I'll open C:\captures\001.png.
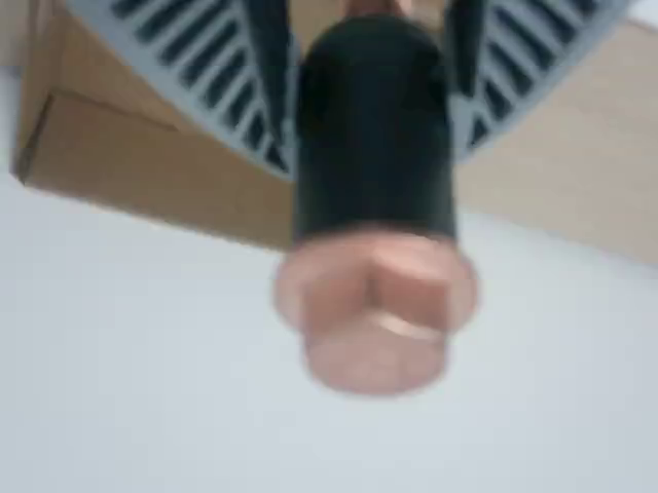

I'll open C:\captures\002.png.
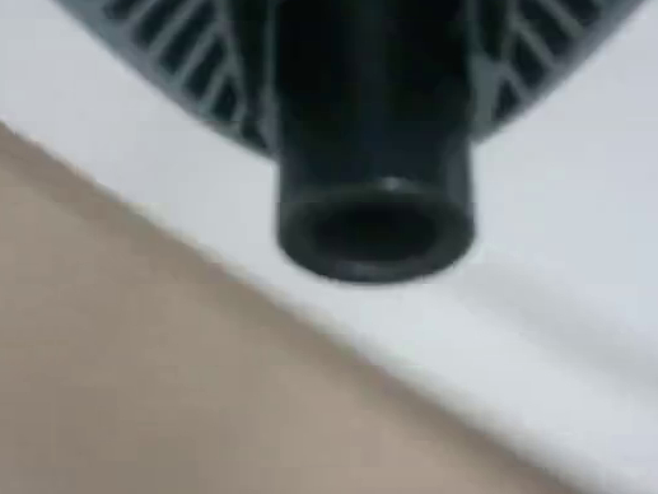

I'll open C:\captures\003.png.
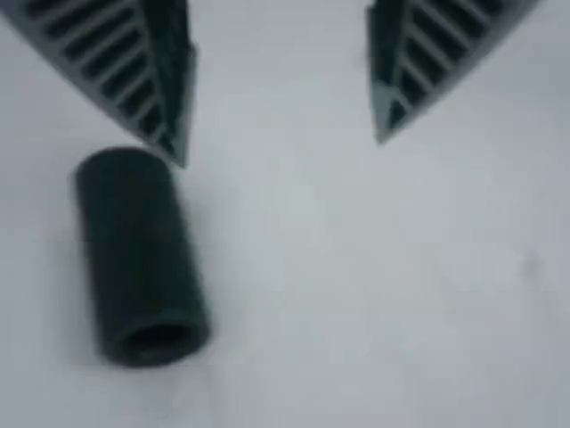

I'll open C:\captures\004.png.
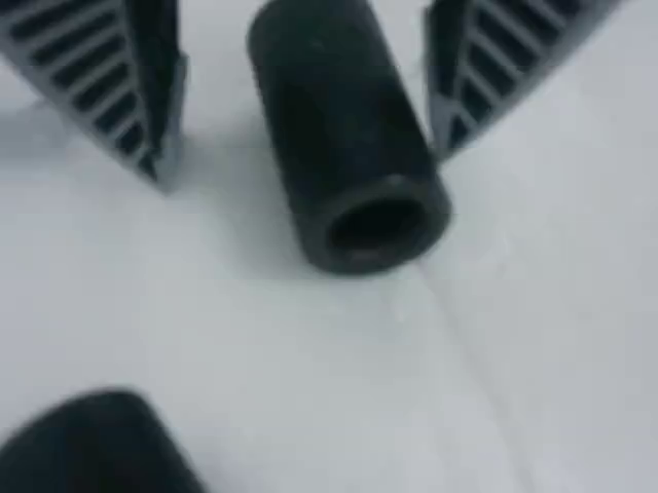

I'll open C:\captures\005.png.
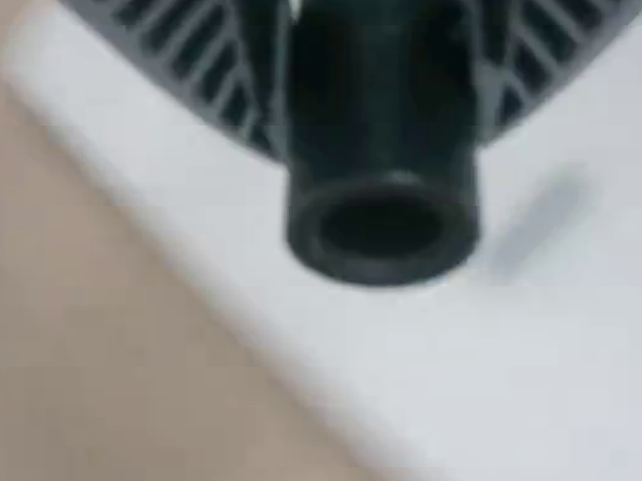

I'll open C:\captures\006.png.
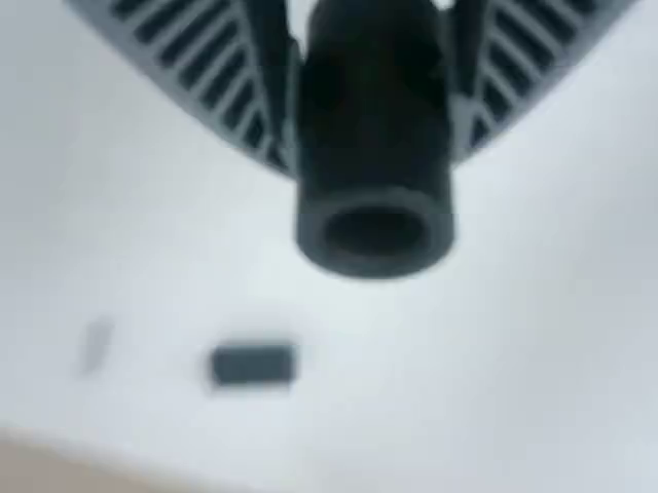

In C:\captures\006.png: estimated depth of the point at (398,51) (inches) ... 4
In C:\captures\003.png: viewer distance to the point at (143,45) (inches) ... 3
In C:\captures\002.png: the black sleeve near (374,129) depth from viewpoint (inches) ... 3
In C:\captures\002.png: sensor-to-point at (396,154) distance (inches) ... 3
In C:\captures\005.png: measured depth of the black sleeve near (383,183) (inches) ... 4
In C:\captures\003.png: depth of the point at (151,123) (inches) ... 3
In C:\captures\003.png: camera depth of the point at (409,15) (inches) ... 3
